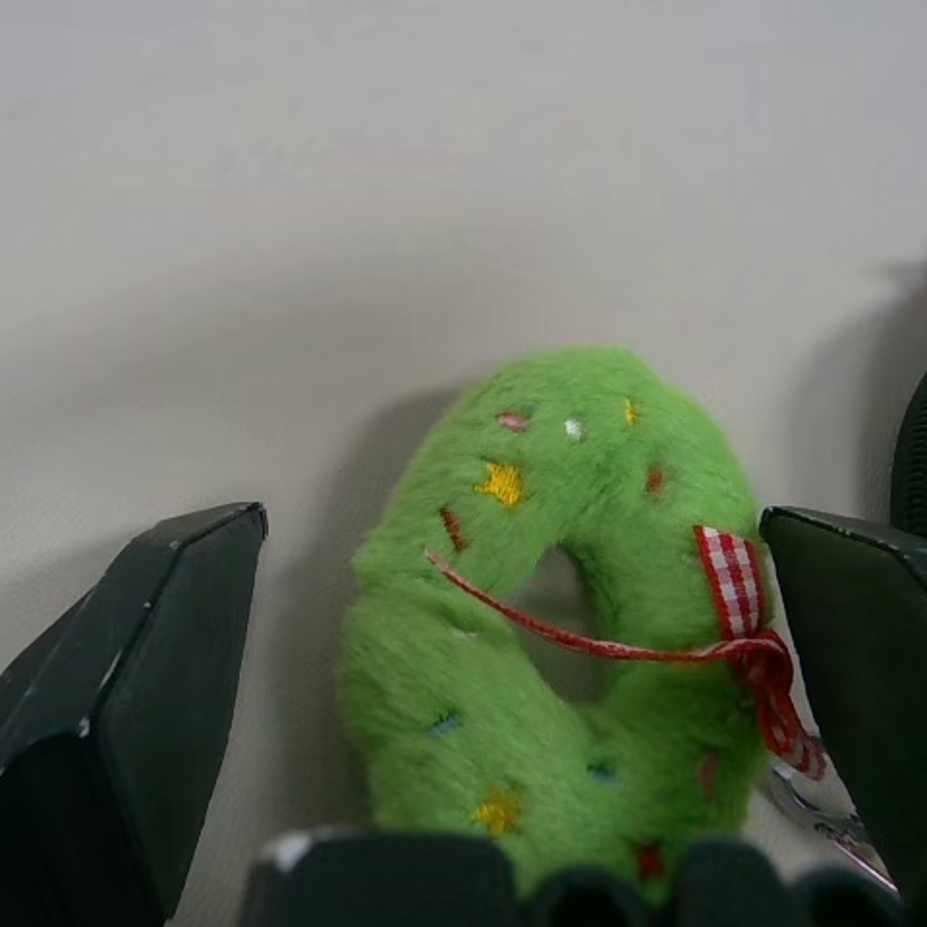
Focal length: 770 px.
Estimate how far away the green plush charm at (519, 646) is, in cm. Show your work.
Physical size ≈ 5.4 cm
Edges: (342, 692), (761, 584)
Size in pixels = √((761 - 342)² + (692 - 584)²) = 433 px
Distance from the camera = focal length · physical size / size in pixels = 770 · 5.4 / 433 = 9.6 cm
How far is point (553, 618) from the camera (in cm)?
10.9
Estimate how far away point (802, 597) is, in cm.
9.0
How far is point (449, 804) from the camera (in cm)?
8.0
